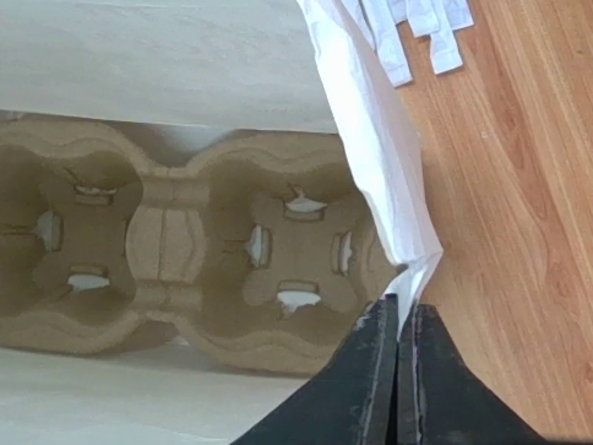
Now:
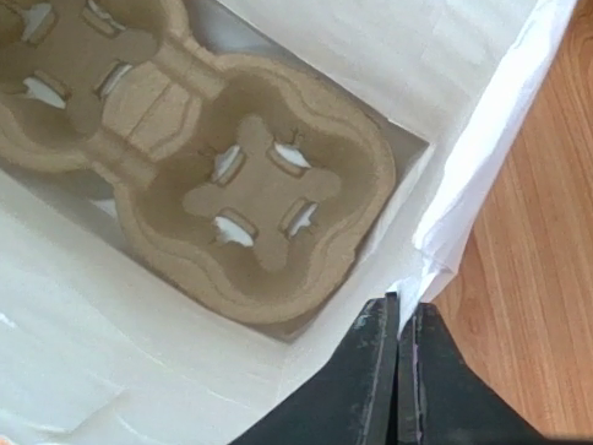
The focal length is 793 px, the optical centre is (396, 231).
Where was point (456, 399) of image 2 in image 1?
on the gripper
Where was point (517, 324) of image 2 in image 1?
out of view
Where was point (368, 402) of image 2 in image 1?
on the gripper
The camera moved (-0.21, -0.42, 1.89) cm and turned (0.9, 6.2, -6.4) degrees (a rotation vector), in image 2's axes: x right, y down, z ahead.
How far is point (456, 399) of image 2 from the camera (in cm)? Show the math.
Same point in image 1: it moves with the camera, so can't triangulate
Estimated depth ~ 9.7 cm
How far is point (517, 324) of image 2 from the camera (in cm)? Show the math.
Same point in image 1: out of view, so can't triangulate
Estimated depth ~ 39.5 cm
